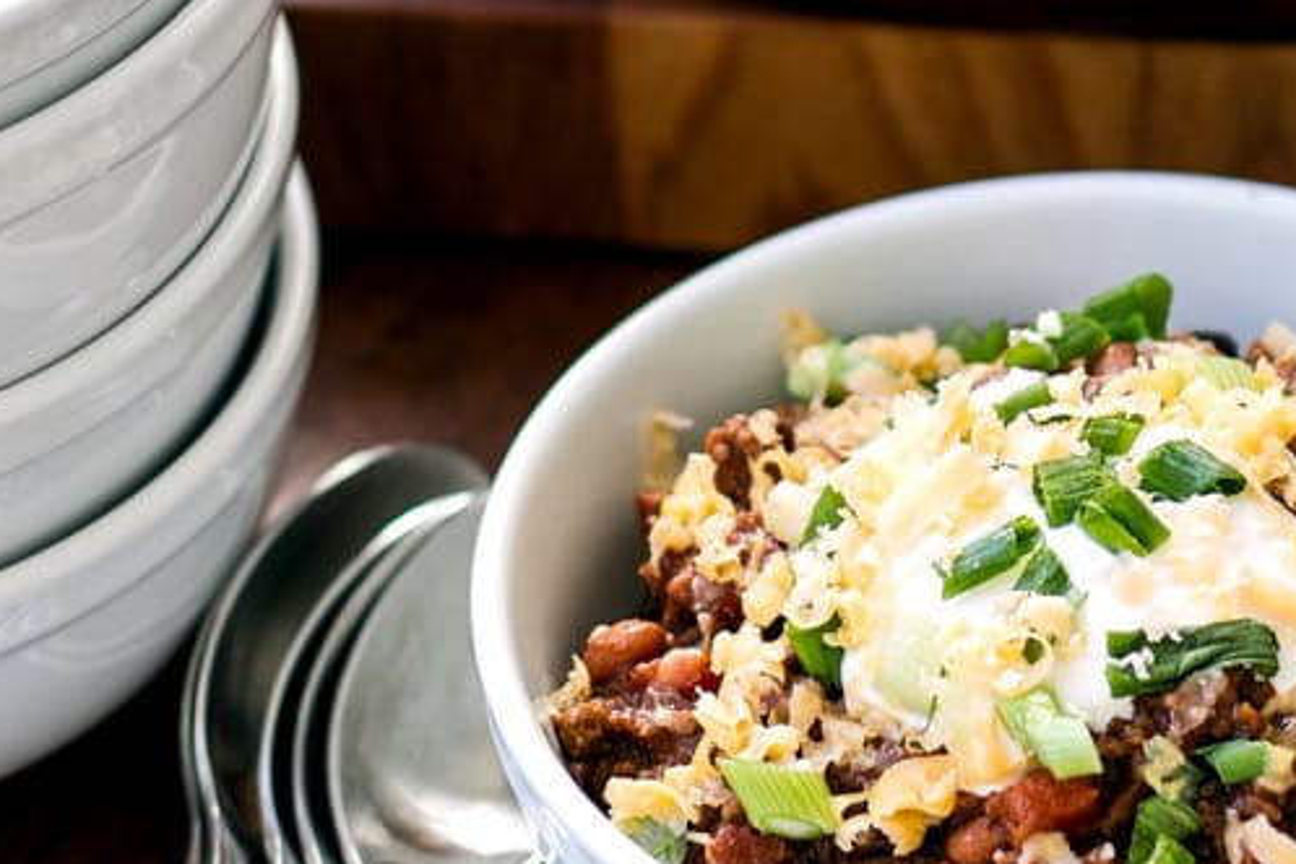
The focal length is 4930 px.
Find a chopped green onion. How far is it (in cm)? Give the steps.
Location: (1188, 654)
Endpoints: (1107, 667), (1276, 641)
Apparent size = √((1276 − 1107)² + (667 − 641)²) = 171 px
Physical size ≈ 1.9 cm
Distance from the camera = focal length × physical size / apparent size = 4930 × 1.9 / 171 = 54.8 cm
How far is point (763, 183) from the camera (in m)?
0.72
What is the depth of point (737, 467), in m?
0.60
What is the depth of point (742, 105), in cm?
71.0
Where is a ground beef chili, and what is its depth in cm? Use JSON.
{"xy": [990, 631], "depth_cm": 55.8}
